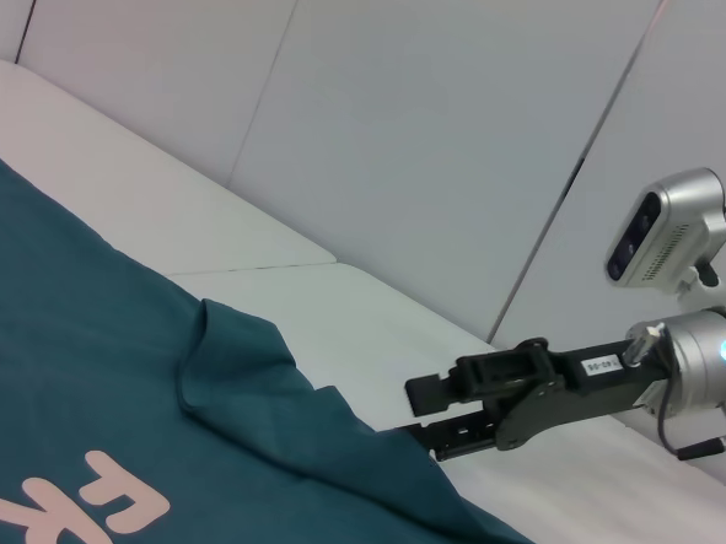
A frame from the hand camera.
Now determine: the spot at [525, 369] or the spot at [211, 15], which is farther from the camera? spot at [211, 15]
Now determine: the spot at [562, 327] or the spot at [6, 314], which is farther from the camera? spot at [562, 327]
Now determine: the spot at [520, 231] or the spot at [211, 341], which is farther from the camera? spot at [520, 231]
